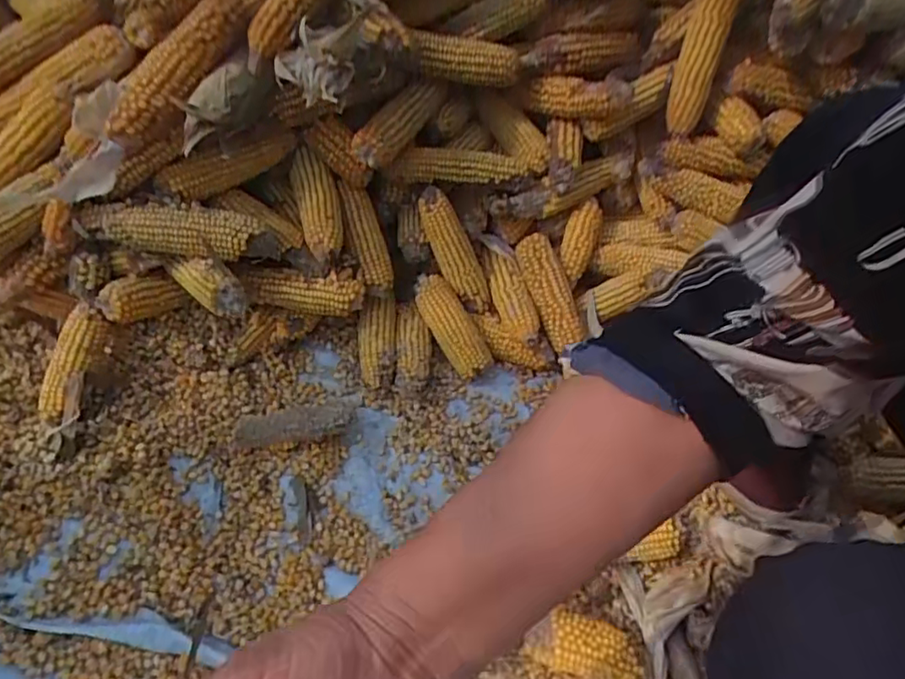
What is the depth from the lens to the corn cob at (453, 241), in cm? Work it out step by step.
Edges: (427, 187), (483, 312)
Real span across the line of sight ≈ 17.8 cm
Span in the image = √((483 − 427)² + (312 − 187)²) = 137 px
Focal length ≈ 610 px
Distance = focal length × real span / span in the image = 610 × 17.8 / 137 = 79.3 cm
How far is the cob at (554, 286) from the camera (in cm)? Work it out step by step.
Edges: (526, 236), (571, 345)
Real span across the line of sight ≈ 15.6 cm
Span in the image = √((571 − 526)² + (345 − 236)²) = 118 px
Distance = focal length × real span / span in the image = 610 × 15.6 / 118 = 80.6 cm
